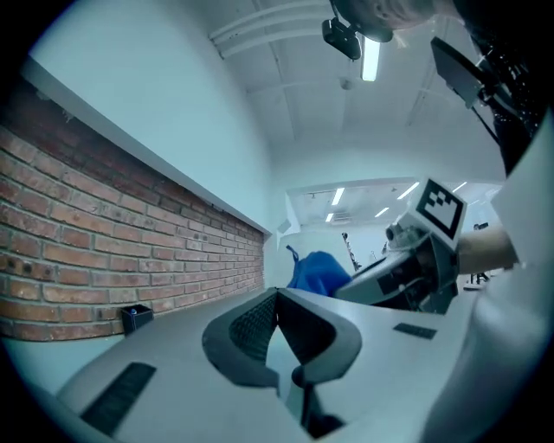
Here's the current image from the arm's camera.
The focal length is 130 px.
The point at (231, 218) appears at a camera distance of 1.10 metres.
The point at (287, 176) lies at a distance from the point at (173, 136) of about 1.81 metres.
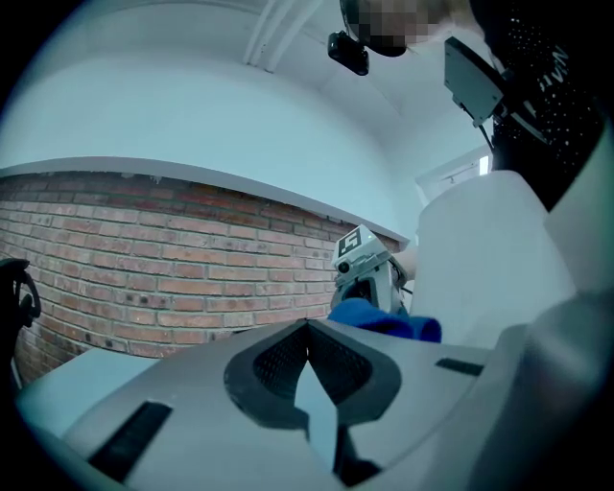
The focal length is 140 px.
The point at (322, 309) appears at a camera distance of 0.72 metres.
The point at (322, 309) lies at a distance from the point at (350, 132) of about 1.55 metres.
